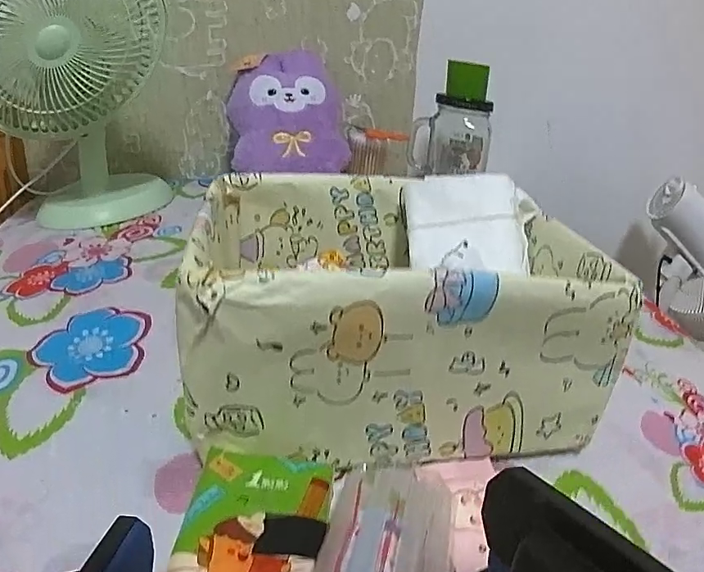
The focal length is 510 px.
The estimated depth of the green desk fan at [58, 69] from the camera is 39.7 cm.
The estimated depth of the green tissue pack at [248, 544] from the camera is 15.5 cm.
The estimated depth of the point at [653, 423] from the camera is 27.5 cm.
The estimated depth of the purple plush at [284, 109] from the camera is 58.3 cm.
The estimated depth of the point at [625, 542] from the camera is 6.5 cm.
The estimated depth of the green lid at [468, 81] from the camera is 58.0 cm.
